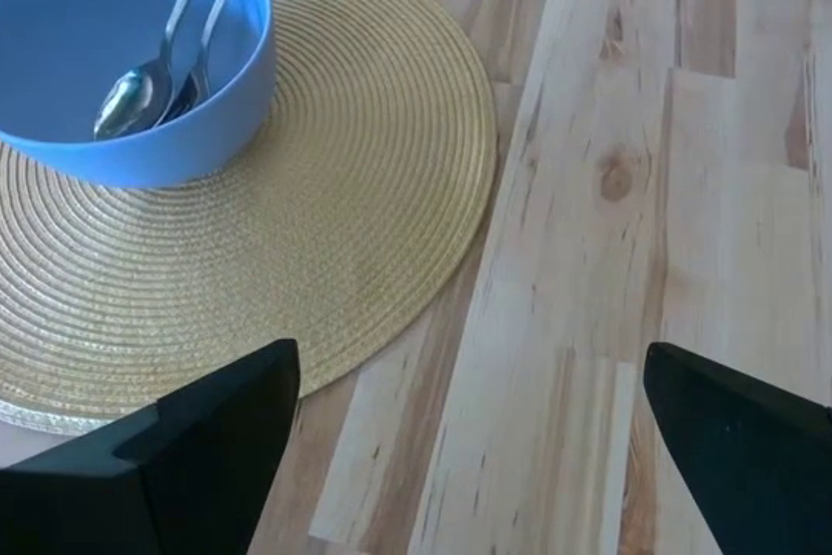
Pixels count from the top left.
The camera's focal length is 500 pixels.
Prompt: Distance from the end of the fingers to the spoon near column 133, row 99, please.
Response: From the end effector fingertips to the spoon near column 133, row 99 it is 10.7 in.

